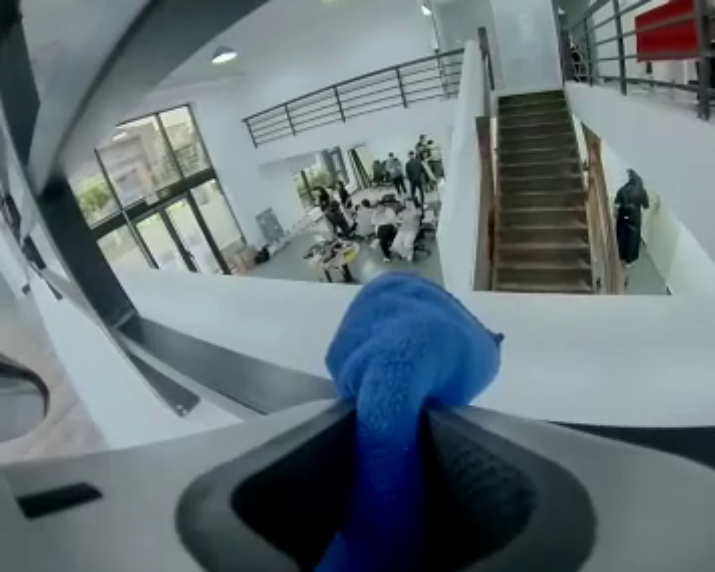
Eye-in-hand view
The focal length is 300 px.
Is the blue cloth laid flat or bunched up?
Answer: bunched up
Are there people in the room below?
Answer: yes, several
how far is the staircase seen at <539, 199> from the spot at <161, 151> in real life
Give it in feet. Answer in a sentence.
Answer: As the crow flies, the spot at <161, 151> to the staircase seen at <539, 199> is 25.1 ft.
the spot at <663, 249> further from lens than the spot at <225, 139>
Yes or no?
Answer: No
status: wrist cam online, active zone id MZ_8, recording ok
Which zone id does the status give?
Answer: MZ_8
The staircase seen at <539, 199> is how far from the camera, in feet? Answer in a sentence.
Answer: The staircase seen at <539, 199> is at a depth of 11.6 ft.
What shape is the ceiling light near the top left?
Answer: round
